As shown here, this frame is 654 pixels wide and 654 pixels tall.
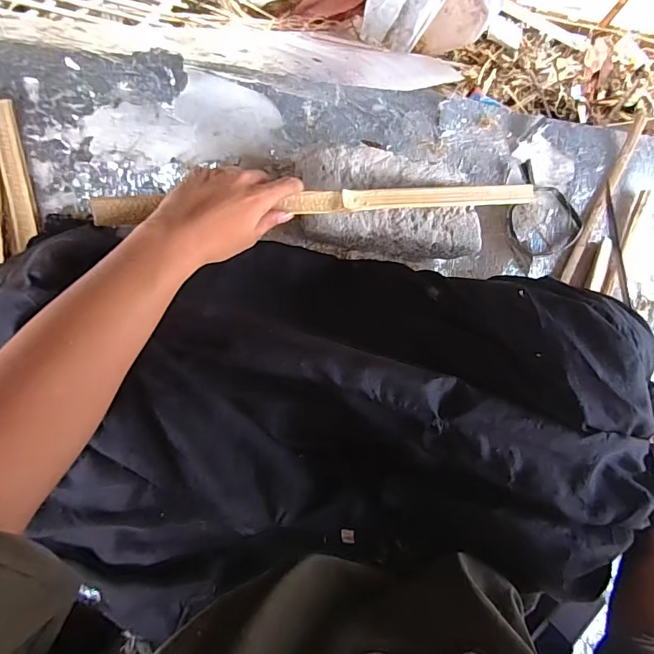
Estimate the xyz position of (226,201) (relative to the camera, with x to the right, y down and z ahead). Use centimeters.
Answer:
(-8.7, -11.4, 39.8)

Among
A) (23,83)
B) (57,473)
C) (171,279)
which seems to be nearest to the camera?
(57,473)

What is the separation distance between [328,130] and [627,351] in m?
0.478

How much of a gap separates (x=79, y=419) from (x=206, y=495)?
135 mm

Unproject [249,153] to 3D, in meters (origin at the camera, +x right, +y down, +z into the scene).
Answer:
(-0.102, -0.238, 0.596)

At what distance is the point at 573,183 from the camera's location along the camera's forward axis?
64.8 centimetres

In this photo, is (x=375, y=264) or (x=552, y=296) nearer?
(x=552, y=296)

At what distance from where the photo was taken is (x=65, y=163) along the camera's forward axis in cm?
55.8

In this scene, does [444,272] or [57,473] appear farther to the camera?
[444,272]

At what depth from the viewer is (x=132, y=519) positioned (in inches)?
15.40

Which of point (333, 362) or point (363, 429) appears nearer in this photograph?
point (333, 362)

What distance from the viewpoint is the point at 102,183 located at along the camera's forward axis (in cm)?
56.6

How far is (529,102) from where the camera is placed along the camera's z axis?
1.164 metres

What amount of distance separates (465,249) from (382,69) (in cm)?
52.7

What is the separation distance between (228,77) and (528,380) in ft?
1.817

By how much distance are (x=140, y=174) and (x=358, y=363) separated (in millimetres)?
396

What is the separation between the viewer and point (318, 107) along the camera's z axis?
0.622 m

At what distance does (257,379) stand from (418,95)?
521 mm

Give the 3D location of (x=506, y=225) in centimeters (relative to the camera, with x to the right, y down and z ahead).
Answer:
(28.0, -15.8, 64.1)

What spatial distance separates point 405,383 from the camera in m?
0.394

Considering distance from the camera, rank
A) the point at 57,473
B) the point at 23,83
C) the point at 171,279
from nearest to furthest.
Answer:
1. the point at 57,473
2. the point at 171,279
3. the point at 23,83

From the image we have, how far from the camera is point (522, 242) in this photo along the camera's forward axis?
630 mm

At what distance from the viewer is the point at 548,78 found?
1.162 m
